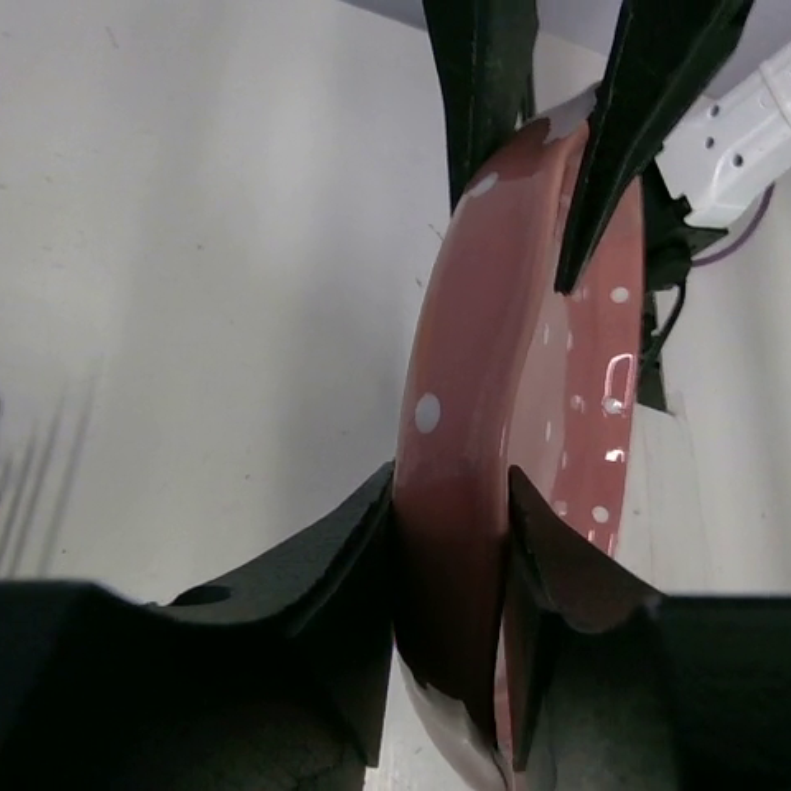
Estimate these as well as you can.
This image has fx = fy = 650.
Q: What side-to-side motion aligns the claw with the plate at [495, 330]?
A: 9 mm to the right
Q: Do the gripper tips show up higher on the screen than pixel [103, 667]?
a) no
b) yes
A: b
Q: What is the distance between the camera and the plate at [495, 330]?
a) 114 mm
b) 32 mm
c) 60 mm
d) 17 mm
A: a
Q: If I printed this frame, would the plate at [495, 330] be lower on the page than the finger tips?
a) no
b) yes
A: a
